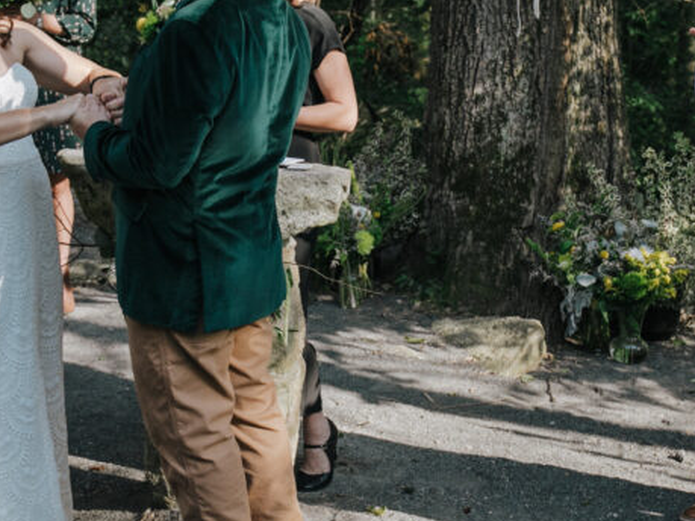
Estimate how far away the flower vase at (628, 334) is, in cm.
646.1
